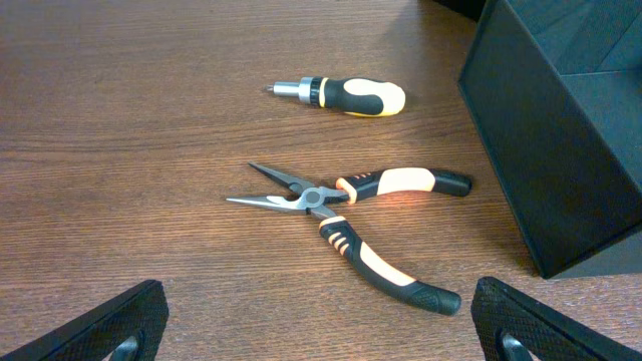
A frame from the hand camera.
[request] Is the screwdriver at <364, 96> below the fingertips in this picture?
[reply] No
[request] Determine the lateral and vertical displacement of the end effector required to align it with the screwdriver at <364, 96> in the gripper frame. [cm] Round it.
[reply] Right 3 cm, then up 2 cm
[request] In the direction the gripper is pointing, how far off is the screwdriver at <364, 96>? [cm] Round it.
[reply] About 18 cm
